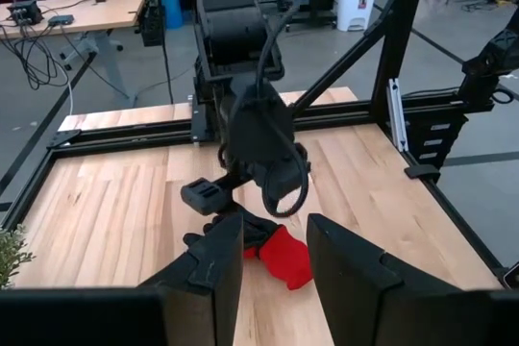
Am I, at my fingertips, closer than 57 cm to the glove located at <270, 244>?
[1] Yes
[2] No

1

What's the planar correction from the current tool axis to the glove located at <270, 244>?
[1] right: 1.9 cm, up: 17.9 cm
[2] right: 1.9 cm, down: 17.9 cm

2

